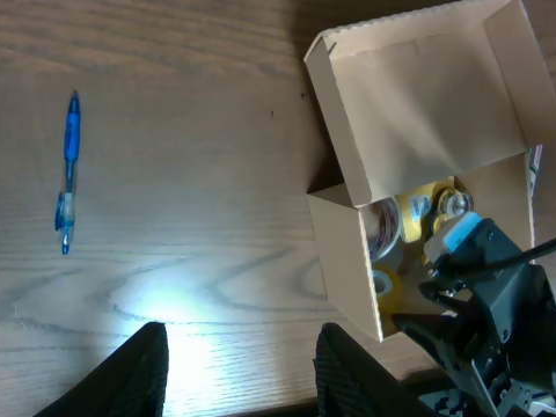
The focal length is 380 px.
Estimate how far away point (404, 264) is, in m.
0.45
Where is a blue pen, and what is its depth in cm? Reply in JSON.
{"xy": [70, 174], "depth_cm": 34.0}
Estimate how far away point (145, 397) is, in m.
0.08
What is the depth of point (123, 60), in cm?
33.9
